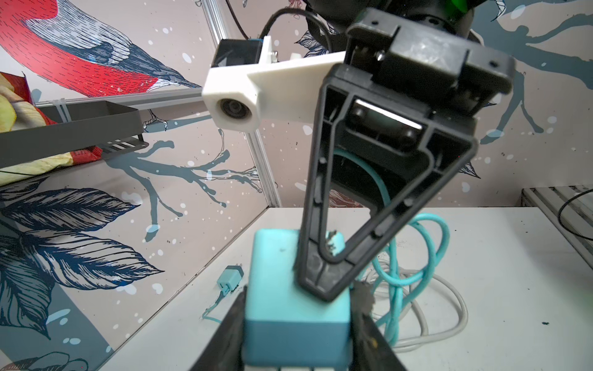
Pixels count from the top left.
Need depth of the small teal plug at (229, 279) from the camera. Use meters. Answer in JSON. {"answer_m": 0.45}
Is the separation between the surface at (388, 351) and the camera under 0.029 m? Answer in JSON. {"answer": false}
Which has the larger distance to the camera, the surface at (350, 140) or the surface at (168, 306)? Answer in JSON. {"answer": "surface at (168, 306)"}
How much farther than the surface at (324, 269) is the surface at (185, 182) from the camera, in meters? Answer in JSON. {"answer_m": 0.51}
